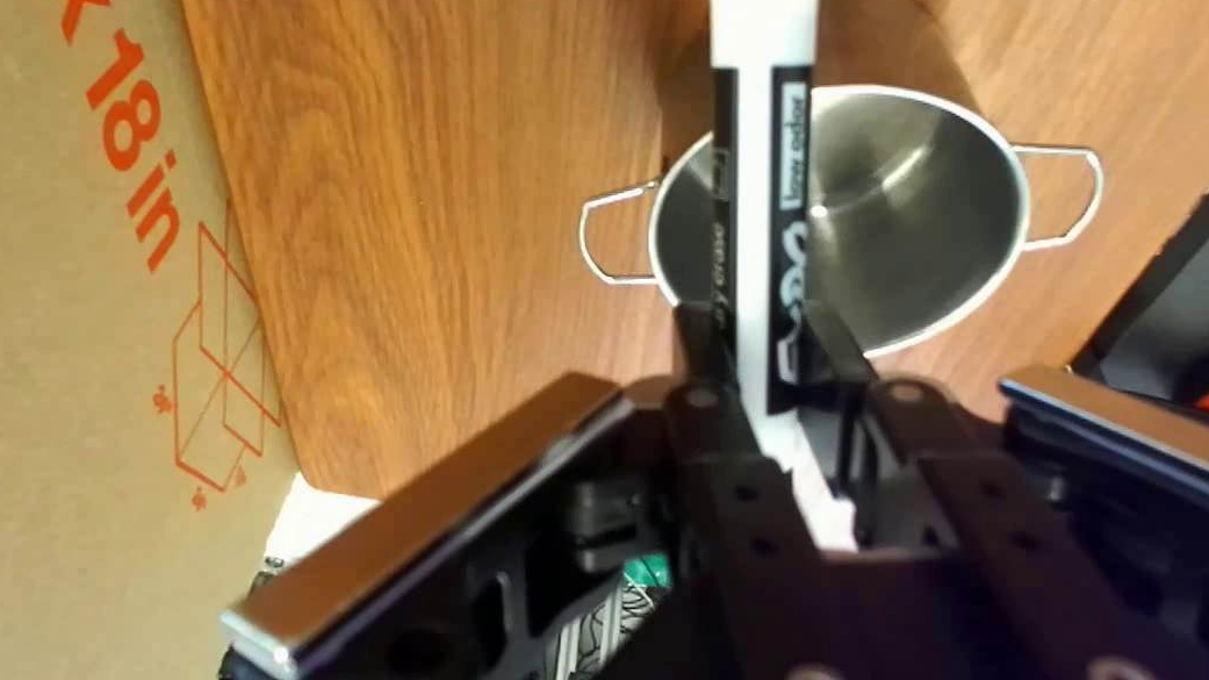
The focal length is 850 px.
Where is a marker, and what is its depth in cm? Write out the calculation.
Pixel: (763, 1)
Edges: (714, 219), (806, 219)
Span in the image = 806 - 714 = 92 px
Actual span ≈ 1.6 cm
Depth = focal length · actual span / span in the image = 850 · 1.6 / 92 = 14.8 cm
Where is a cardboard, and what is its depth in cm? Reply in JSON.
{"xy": [83, 455], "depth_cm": 26.5}
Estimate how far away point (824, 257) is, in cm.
26.8
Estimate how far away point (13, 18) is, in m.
0.21
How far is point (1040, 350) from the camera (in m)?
0.34
